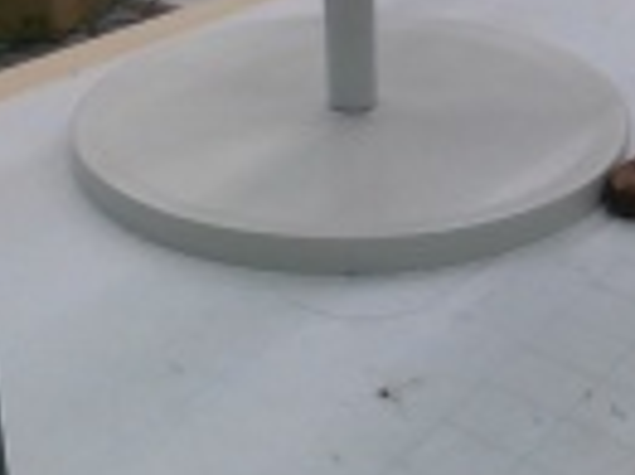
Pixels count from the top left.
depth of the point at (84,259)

roughly 0.337 meters

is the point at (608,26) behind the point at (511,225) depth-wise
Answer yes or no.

yes

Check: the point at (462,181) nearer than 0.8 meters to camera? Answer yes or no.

yes

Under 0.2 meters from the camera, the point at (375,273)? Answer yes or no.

no

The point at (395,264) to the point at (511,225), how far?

roughly 0.039 meters

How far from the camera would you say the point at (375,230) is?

roughly 0.322 meters

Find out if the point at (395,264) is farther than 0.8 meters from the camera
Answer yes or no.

no

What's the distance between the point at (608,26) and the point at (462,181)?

roughly 0.205 meters

